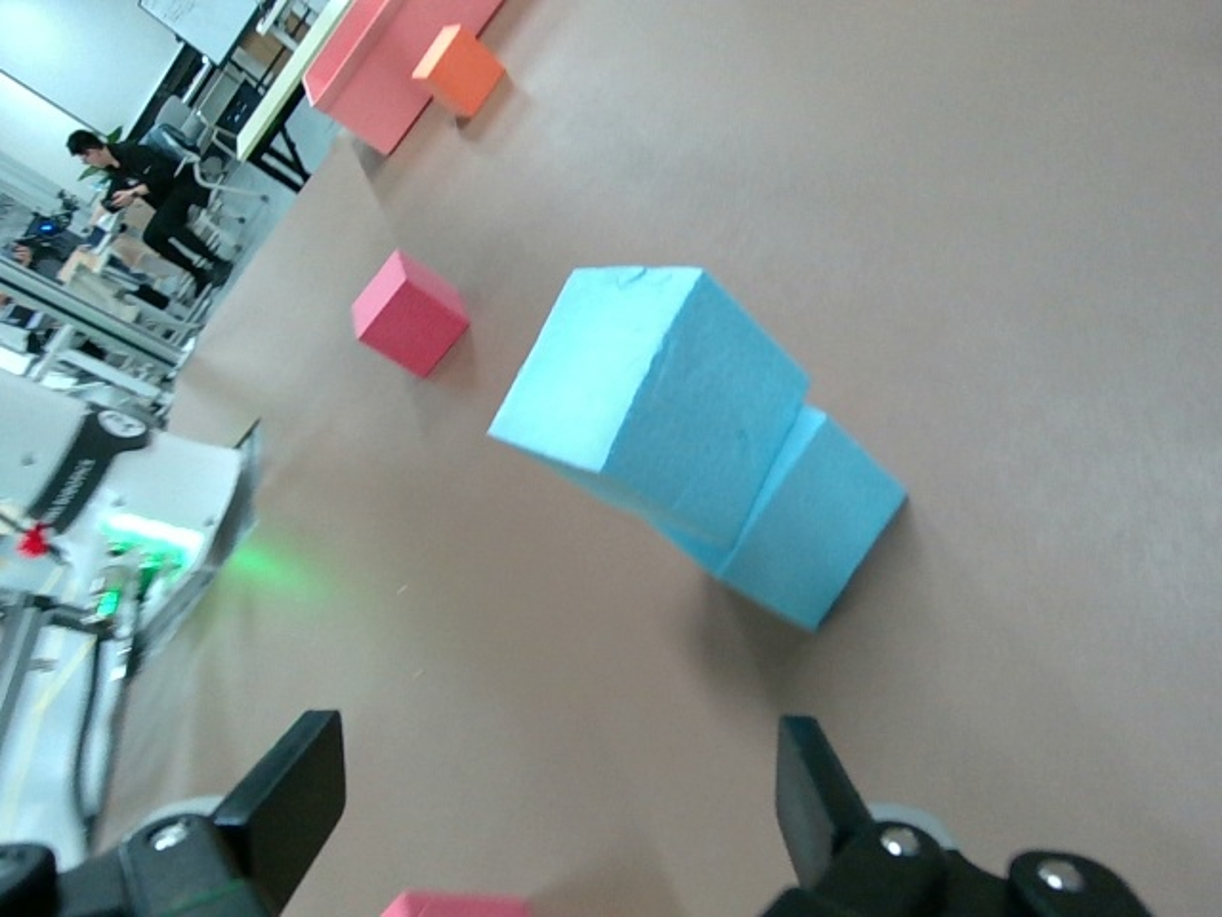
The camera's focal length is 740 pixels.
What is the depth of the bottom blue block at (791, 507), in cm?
23.1
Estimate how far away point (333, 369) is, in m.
0.735
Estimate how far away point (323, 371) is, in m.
0.755
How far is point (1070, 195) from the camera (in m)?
0.265
